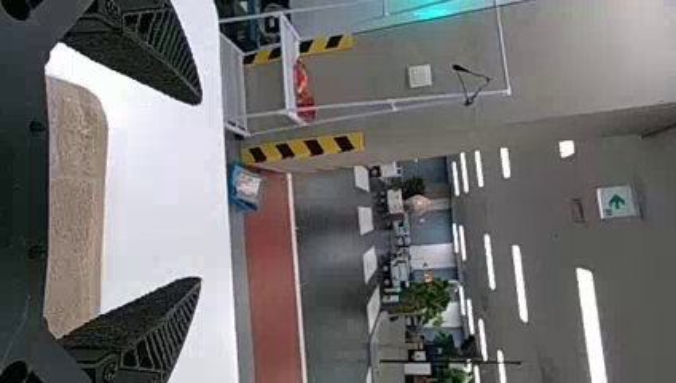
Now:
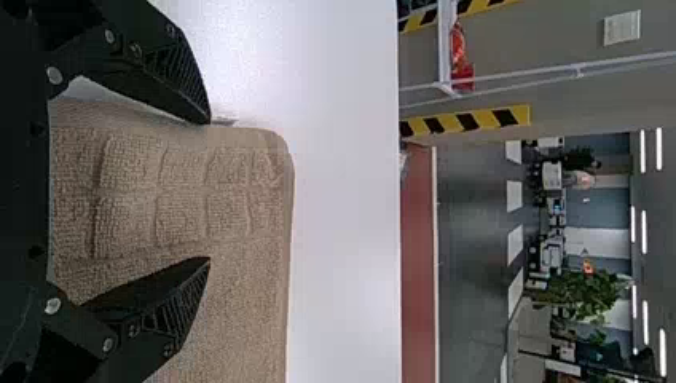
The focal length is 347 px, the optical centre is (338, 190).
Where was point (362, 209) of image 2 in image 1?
[183, 177]
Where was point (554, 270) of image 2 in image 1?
[403, 284]
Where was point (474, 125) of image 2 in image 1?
[319, 150]
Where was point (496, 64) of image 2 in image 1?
[334, 98]
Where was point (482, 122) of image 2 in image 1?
[326, 147]
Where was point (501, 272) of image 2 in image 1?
[359, 291]
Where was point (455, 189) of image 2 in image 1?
[311, 215]
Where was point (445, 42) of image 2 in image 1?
[289, 75]
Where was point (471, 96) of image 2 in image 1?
[314, 124]
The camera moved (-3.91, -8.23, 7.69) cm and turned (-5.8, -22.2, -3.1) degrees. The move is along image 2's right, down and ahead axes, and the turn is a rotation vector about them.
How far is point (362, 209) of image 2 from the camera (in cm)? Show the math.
Match in image 1: (183, 177)
Lens distortion: small
Without the rotation = (183, 177) rotated by (5.8, 22.2, 3.1) degrees = (328, 140)
Shift in y = 140 - 209 = -69 px
Pixels from centre = 140 - 190 = -50 px
Depth = (focal length * move down - pixels from centre * move ahead) / shift = (347 * (-8.23) - (-50) * 7.69) / (-69) = (-2855.81 - (-384.5)) / (-69) = -2471.31 / (-69) = 35.8 cm
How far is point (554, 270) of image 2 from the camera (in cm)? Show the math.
Match in image 1: (403, 284)
Lens distortion: small
Without the rotation = (403, 284) rotated by (5.8, 22.2, 3.1) degrees = (552, 267)
Shift in y = 267 - 270 = -3 px, too small to triangulate
Depth: about 810.6 cm
